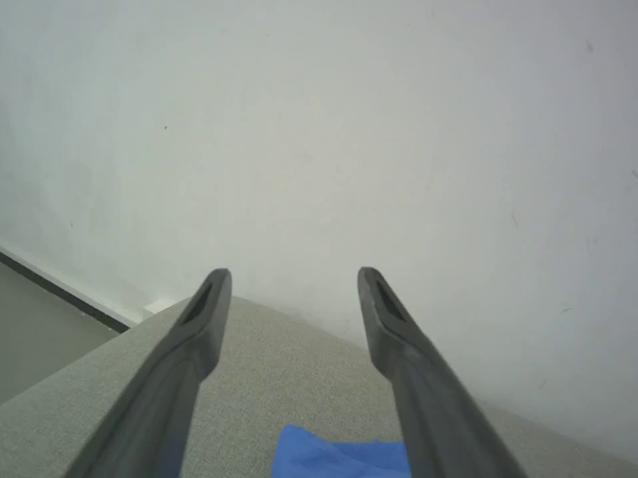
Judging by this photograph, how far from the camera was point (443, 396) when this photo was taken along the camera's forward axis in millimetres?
63

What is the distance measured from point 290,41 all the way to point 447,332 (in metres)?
0.547

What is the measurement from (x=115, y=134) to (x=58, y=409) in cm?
62.3

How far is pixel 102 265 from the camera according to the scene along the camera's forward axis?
85.0 cm

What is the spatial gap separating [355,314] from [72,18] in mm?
888

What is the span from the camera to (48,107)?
2.556ft

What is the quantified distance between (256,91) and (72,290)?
2.700 feet

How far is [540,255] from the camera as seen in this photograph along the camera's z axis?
476 mm

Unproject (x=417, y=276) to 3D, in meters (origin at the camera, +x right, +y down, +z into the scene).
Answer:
(0.161, 0.063, 0.550)

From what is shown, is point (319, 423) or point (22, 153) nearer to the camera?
point (319, 423)

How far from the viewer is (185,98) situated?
62.8 centimetres

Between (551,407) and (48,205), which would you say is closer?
(551,407)

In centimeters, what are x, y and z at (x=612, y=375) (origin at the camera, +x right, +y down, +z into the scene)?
(42.6, 19.9, 47.9)

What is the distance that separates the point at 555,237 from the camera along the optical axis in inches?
18.27

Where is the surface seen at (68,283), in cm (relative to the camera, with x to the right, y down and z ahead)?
(-73.5, 13.3, 93.2)

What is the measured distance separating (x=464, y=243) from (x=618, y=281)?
201mm

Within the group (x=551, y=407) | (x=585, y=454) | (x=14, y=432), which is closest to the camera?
(x=14, y=432)

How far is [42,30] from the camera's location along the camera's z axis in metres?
0.727

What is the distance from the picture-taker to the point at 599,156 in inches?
16.67

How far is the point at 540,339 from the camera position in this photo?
0.504m

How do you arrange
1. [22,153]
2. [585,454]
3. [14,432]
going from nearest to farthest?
[14,432], [585,454], [22,153]

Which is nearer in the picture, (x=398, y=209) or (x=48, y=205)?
(x=398, y=209)

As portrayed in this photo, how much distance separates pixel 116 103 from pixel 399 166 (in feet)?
2.044
